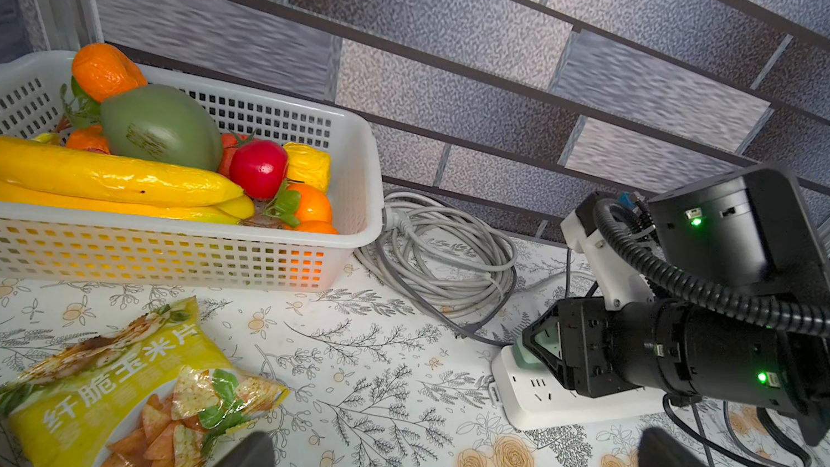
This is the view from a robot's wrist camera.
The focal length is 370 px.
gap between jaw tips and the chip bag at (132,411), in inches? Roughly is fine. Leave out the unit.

10

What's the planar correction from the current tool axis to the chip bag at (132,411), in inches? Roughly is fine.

8 to the left, 4 down

